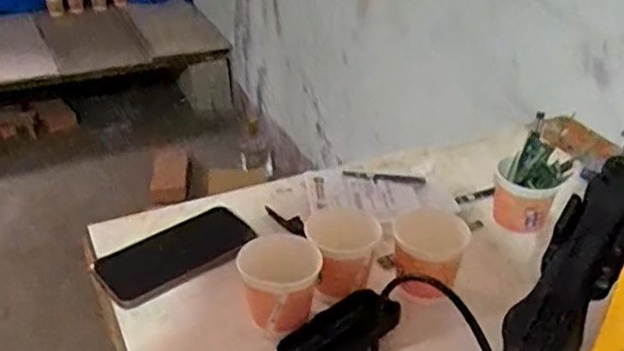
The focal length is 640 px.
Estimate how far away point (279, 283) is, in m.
0.528
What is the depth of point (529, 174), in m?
0.651
